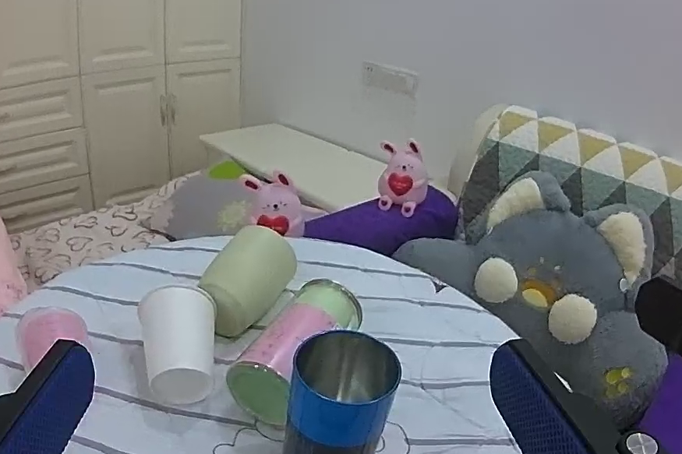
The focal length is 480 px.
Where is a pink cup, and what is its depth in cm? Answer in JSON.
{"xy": [41, 326], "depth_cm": 36.0}
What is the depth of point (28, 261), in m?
1.321
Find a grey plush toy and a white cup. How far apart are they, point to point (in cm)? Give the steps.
Grey plush toy: at (556, 274), depth: about 80.6 cm
White cup: at (175, 316), depth: about 38.7 cm
Offset in the image plane: about 60.4 cm
Depth offset = 80.6 - 38.7 = 41.9 cm
Total distance = sqrt(offset in the image plane^2 + depth offset^2) = sqrt(60.4^2 + 41.9^2) = 73.5 cm
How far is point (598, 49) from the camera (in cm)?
96.7
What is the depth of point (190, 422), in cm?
35.3
